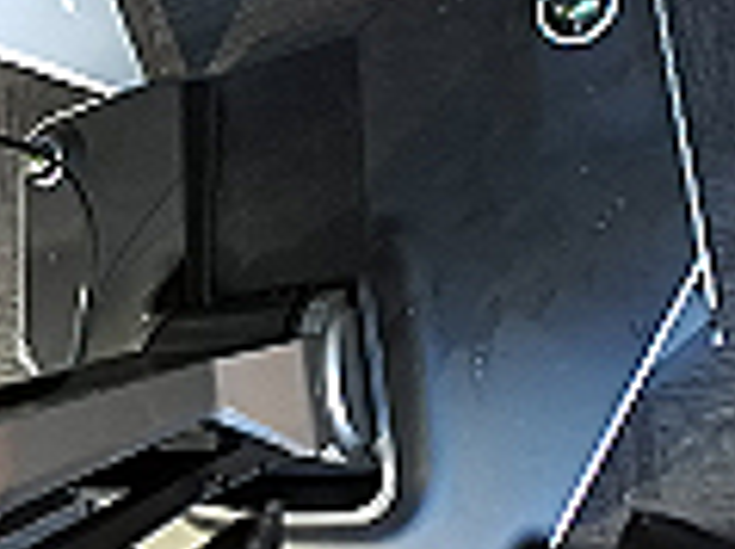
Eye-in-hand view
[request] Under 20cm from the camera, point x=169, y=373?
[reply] no
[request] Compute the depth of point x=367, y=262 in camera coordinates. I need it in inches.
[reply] around 17.3in
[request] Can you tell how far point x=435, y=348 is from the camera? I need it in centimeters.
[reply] around 41.4cm
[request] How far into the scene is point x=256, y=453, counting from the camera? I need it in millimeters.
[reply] around 316mm
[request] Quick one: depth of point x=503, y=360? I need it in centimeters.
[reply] around 39.5cm
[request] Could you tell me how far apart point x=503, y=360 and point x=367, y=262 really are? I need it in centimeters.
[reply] around 13.1cm
